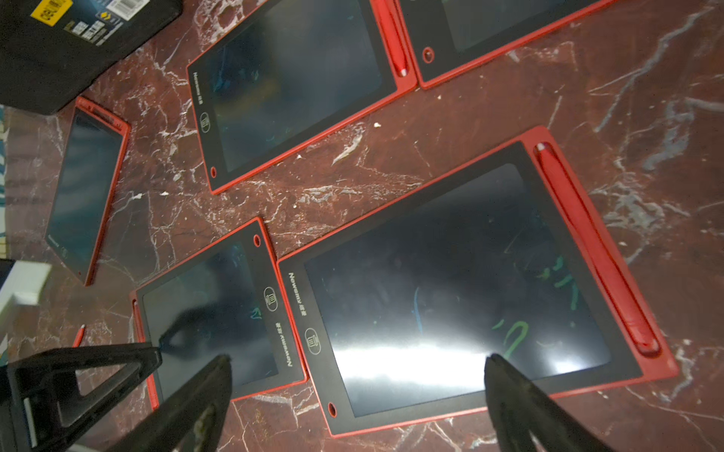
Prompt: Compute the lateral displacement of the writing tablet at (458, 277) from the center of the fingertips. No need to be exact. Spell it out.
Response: right: seven centimetres

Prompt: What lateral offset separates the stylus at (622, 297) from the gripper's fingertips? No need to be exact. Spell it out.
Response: right: fifteen centimetres

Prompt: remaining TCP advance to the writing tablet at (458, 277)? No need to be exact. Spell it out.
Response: eight centimetres

